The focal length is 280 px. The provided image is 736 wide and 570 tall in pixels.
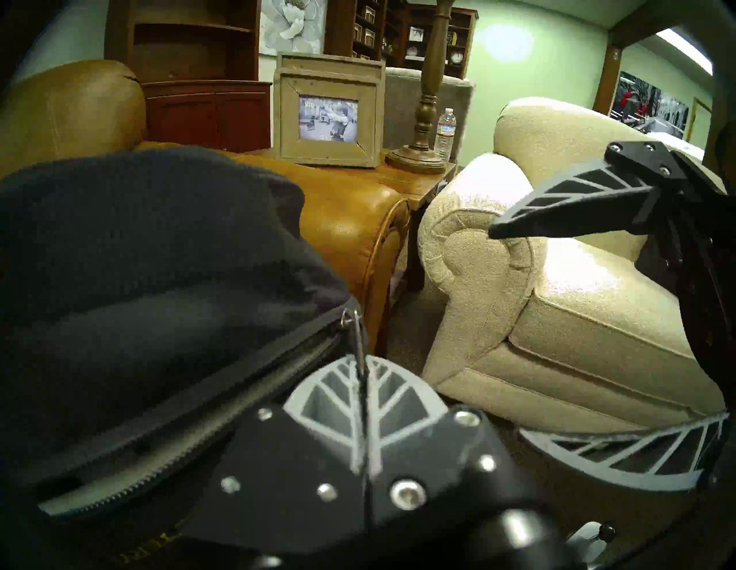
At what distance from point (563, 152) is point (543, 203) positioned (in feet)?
3.62

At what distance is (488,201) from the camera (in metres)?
0.52

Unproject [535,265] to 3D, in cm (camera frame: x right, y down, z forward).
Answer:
(33.0, -3.5, 52.2)

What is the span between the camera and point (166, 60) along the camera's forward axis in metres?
1.27

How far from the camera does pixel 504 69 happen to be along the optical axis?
320.8cm

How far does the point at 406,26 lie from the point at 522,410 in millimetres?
4487

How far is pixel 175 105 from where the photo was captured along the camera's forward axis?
1.16m

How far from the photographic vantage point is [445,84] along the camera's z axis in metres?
1.52

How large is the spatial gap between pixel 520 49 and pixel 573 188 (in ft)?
15.02

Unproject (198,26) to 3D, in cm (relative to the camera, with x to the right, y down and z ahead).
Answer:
(-90.9, -139.4, 117.1)

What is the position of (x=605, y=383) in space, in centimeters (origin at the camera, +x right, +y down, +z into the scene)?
(57.4, 24.0, 57.9)

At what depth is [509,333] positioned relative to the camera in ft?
2.09

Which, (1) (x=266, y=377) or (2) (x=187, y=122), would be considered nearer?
(1) (x=266, y=377)

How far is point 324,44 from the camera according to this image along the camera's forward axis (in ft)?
7.98

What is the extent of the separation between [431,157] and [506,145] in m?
0.38

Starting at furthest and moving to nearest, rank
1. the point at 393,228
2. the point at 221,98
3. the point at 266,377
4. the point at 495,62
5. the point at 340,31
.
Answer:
the point at 495,62, the point at 340,31, the point at 221,98, the point at 393,228, the point at 266,377

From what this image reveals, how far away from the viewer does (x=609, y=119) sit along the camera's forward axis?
849 millimetres

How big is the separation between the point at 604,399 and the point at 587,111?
39.84 inches

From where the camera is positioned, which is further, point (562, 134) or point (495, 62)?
point (495, 62)

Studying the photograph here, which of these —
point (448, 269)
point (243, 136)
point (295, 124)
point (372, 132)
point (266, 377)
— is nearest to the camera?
point (266, 377)

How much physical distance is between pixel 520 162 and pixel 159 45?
1.95 metres

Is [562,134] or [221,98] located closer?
[562,134]

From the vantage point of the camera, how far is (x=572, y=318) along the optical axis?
1.750 feet
